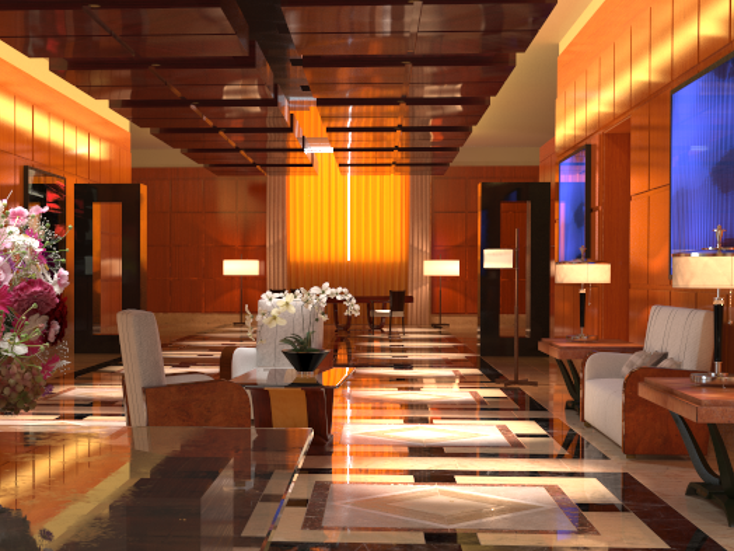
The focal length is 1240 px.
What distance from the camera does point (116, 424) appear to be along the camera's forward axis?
9502 mm

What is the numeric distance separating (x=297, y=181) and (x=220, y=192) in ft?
6.13

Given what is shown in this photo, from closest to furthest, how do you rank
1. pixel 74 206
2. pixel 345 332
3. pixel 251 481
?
1. pixel 251 481
2. pixel 74 206
3. pixel 345 332

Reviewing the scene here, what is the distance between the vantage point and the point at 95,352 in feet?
59.0

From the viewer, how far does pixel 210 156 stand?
72.5 ft

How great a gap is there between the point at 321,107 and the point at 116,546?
556 inches

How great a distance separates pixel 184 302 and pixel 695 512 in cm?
2416

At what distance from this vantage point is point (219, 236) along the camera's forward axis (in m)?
29.6

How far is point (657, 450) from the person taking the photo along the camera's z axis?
786 cm

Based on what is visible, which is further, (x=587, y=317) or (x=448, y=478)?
(x=587, y=317)

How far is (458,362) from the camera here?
16696 mm

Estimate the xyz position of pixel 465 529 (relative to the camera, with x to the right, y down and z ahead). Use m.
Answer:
(0.45, 1.16, 5.68)

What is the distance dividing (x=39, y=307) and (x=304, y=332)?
733 centimetres

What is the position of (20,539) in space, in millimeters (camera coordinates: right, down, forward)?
(-536, 408, 1883)

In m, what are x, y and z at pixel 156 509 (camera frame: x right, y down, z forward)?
(-0.37, 0.41, 2.14)

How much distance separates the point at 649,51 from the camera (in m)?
10.8

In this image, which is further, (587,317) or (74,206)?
(74,206)

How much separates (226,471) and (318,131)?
23609 millimetres

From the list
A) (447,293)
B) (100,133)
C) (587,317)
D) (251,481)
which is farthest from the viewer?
(447,293)

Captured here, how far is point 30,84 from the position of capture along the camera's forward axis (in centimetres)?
1638

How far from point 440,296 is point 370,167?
542 cm

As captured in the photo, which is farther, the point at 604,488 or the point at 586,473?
the point at 586,473

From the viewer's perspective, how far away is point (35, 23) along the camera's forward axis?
10373 mm
